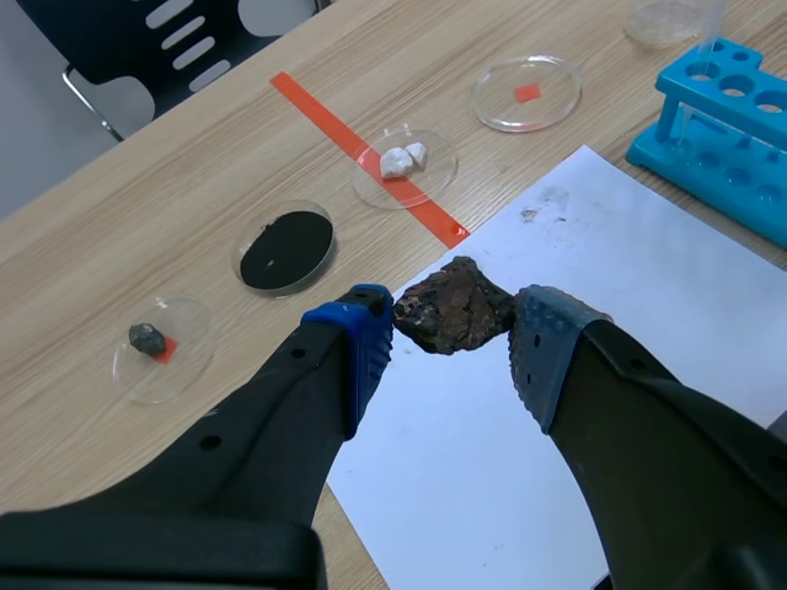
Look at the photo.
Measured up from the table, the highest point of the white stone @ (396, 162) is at 16 millimetres.
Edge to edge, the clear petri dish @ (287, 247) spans 87 millimetres.
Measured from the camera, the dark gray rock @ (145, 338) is 358 millimetres away.
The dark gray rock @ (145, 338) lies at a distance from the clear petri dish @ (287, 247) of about 126 millimetres.
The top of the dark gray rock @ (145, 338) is 21 millimetres above the table.
